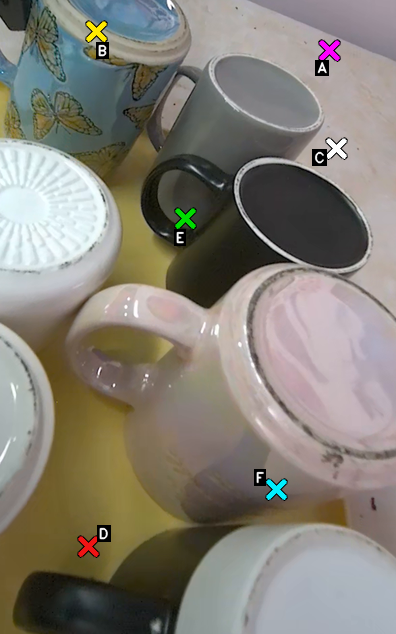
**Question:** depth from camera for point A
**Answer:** Roughly 0.605 metres from the viewpoint.

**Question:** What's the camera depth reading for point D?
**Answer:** Its depth is about 0.229 metres.

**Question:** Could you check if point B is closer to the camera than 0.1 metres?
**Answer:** No

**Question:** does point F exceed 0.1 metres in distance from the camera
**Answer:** Yes

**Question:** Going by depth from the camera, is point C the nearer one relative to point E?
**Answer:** No

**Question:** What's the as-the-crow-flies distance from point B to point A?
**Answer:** Roughly 0.525 metres in a straight line.

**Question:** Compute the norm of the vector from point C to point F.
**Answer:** I get 0.403 metres.

